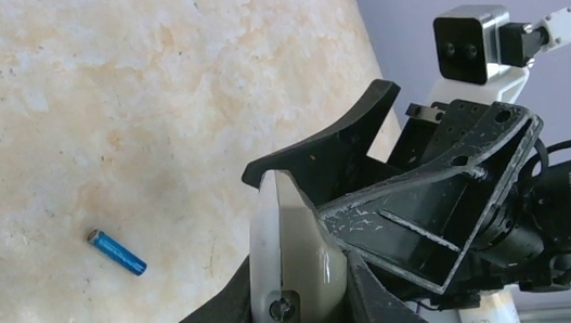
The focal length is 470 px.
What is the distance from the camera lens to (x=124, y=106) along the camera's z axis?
0.351 meters

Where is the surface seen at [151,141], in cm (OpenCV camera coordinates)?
(-10.2, -1.5, 36.2)

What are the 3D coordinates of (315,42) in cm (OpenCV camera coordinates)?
(3.9, -15.0, 60.9)

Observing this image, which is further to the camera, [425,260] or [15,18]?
[15,18]

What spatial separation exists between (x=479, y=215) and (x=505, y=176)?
2.3 cm

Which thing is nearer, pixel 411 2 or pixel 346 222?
pixel 346 222

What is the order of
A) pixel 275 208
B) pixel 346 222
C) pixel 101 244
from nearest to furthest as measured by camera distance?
pixel 275 208, pixel 346 222, pixel 101 244

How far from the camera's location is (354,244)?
216 millimetres

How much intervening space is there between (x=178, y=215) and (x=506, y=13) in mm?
262

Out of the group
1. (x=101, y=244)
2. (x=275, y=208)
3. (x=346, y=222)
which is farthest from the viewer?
(x=101, y=244)

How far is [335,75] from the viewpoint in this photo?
62.8 cm

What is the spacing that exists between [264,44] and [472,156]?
340 mm

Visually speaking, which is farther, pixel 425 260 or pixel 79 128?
pixel 79 128

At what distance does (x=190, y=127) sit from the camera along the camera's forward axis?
0.397m

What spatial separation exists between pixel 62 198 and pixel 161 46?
0.159m

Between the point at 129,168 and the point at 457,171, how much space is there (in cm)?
22.8

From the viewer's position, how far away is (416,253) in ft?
0.759

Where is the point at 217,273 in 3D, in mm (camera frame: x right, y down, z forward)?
(-55, 91, 377)

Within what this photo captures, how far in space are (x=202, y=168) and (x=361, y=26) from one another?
1.469 ft

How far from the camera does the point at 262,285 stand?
9.7 cm

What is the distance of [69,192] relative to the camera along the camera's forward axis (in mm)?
300

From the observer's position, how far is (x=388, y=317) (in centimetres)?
8.9

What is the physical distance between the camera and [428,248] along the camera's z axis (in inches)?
9.10
